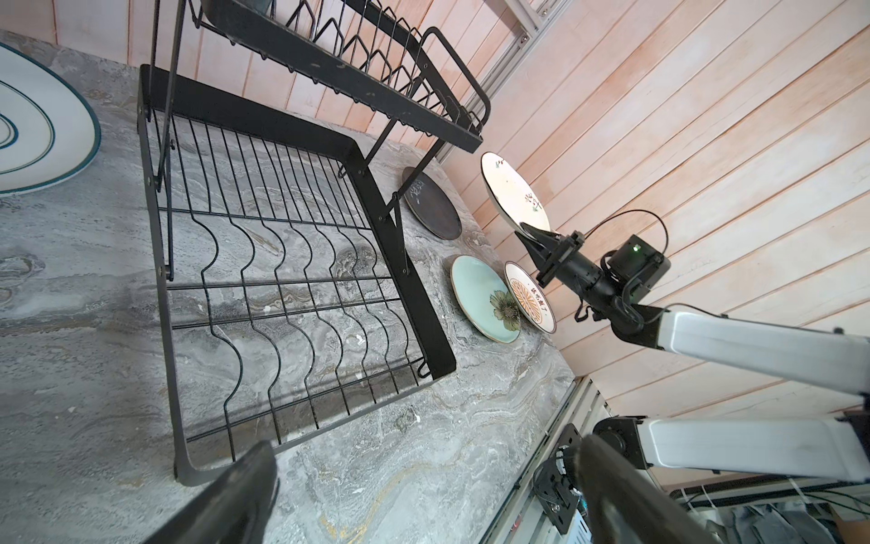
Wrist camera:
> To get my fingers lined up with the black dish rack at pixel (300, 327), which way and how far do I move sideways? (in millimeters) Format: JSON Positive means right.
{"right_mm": -145}
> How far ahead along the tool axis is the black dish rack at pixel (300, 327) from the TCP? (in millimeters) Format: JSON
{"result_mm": 242}
